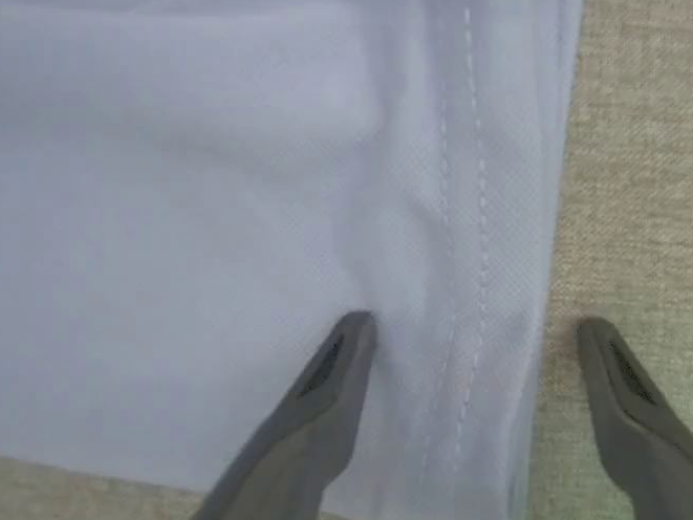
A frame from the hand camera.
(1) What's the distance from my viewpoint to the point at (562, 8)?
Solution: 9.1 cm
(2) Which one is more in the foreground, the point at (600, 88) or the point at (240, 157)?
Solution: The point at (600, 88)
(3) distance camera the point at (151, 36)
Solution: 12.0 cm
